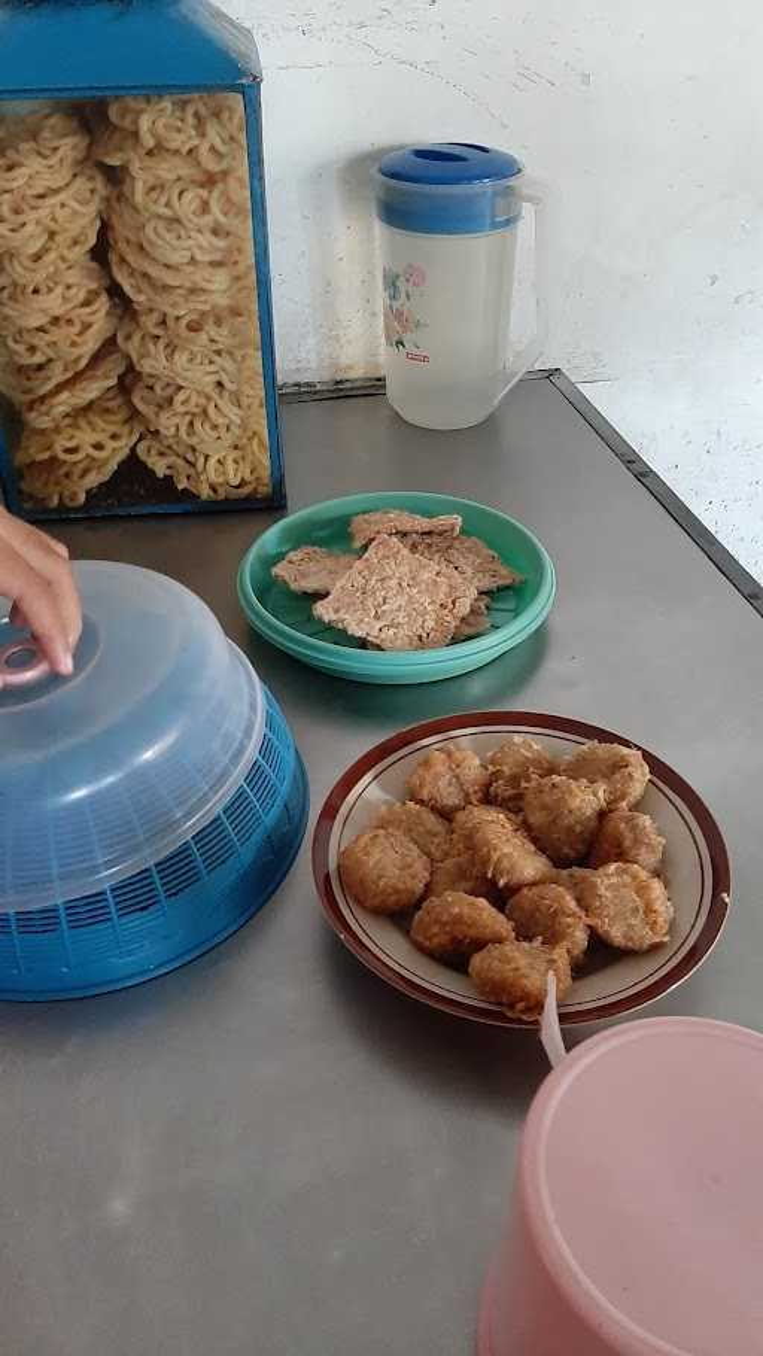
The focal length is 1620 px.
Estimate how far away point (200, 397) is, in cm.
120.5
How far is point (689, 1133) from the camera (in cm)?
69.5
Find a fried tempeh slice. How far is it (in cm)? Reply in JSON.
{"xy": [398, 599], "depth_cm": 111.6}
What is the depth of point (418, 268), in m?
1.312
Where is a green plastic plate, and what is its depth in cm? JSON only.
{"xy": [394, 665], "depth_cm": 107.7}
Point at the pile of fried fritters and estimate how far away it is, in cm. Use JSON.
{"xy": [516, 865], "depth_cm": 91.8}
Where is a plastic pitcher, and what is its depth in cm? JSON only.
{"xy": [453, 279], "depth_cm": 131.1}
